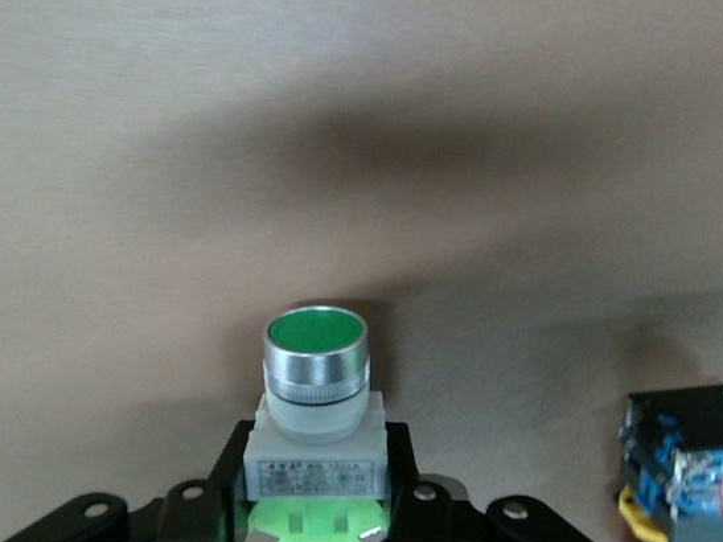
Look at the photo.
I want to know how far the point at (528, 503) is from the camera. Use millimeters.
Approximately 110 mm.
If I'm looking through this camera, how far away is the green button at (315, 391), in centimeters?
Roughly 12.6 cm.
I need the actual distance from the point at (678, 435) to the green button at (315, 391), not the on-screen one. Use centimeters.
Estimated: 10.4 cm.
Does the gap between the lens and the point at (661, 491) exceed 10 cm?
Yep.
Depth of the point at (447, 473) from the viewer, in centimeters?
I'd estimate 17.8 cm.
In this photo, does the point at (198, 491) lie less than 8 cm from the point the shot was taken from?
Nope.
